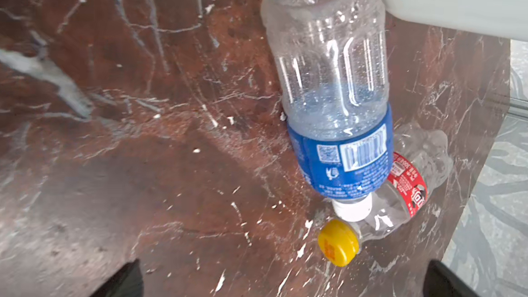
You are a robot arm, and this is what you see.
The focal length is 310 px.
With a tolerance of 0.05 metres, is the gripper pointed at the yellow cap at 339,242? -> no
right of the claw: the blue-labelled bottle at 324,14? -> yes
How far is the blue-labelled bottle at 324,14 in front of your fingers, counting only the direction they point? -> approx. 8.2 centimetres
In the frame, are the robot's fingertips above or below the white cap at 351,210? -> below
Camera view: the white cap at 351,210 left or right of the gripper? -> right
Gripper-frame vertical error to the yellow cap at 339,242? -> down 10.0 centimetres
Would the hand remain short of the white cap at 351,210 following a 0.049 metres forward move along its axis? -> yes
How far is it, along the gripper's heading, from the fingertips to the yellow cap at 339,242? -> approx. 9.9 centimetres
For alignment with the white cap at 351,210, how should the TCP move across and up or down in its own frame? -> right 5.3 centimetres, then down 7.5 centimetres
